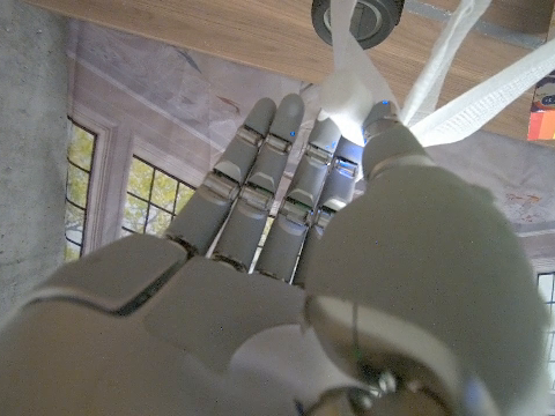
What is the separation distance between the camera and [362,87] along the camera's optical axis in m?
0.109

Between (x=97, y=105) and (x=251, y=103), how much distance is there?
0.319 m

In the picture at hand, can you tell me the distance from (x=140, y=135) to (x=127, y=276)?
1.884 feet

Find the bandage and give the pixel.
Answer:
(439,76)

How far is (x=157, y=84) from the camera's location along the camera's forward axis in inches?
21.64

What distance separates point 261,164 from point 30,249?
2.633 feet

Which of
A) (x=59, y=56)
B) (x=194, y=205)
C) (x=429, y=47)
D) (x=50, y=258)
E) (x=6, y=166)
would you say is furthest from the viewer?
(x=50, y=258)

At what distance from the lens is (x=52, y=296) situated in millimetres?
54

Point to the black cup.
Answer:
(357, 17)

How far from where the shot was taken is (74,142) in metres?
0.556

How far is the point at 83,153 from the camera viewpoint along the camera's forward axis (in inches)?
21.92

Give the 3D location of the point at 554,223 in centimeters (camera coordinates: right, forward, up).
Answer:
(72.8, 65.8, -3.8)

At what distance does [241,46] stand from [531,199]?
78.8cm

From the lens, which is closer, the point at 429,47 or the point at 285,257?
the point at 285,257

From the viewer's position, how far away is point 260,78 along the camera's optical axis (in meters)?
0.568

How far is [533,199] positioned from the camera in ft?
2.142

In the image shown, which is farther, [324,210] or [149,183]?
[149,183]

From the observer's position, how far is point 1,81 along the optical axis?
0.512 m

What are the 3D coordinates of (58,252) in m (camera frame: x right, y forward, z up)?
(-0.612, 0.725, -0.116)
